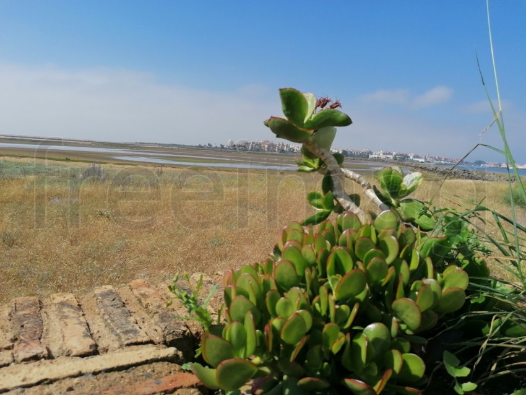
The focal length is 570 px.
which one closer to camera, the small green plant located at (x=193, y=300) or point (x=393, y=191)? -> The small green plant located at (x=193, y=300), by the look of it.
Camera distance of point (x=317, y=334)? -> Depth: 766 millimeters.
Distance of point (x=405, y=195) from the lens? -> The depth is 1041 millimeters.
